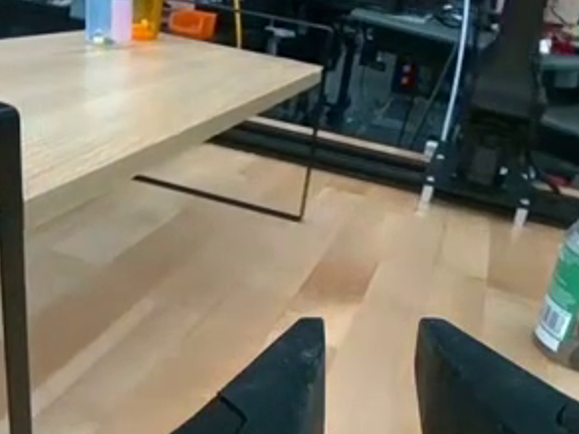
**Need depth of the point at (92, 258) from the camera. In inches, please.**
20.4in

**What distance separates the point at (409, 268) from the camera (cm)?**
59.4cm

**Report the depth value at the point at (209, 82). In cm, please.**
46.0cm

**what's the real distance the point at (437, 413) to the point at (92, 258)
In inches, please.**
18.4in

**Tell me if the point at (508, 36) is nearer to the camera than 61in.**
yes

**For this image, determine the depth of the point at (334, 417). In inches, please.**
14.8in

